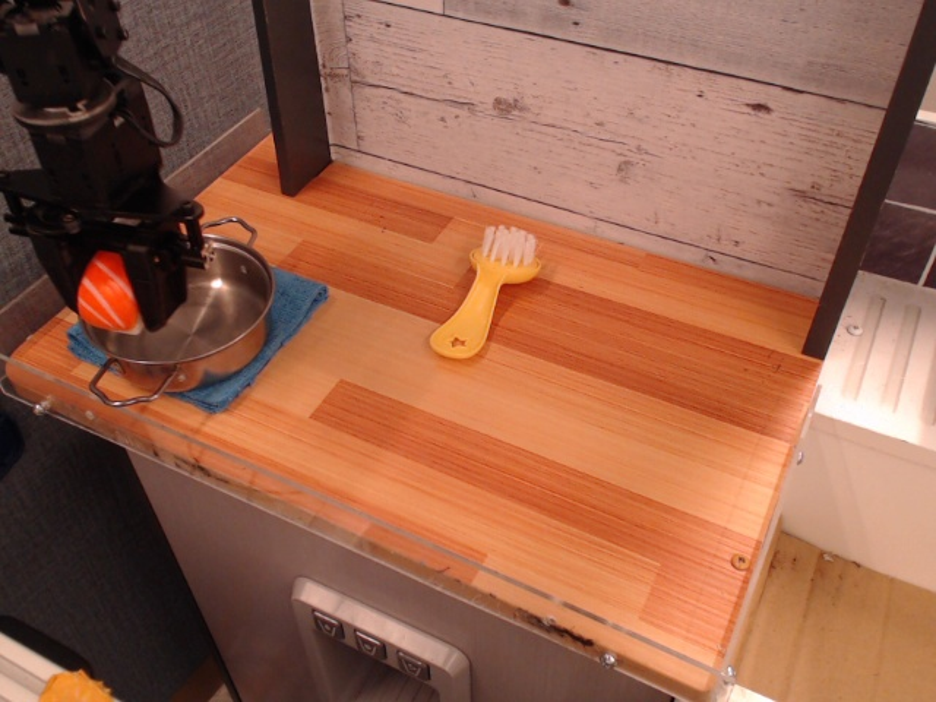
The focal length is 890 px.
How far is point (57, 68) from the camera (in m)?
0.343
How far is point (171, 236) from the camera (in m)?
0.400
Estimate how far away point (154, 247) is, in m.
0.390
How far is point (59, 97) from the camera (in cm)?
35.1
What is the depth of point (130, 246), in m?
0.389
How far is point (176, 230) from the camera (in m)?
0.404
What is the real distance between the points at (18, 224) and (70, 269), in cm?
3.1
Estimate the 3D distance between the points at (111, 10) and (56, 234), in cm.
10.3
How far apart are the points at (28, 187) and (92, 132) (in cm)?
5.6
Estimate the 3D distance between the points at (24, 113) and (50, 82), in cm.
1.8
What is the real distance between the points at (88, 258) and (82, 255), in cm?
0.4
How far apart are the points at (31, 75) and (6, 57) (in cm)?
1.0
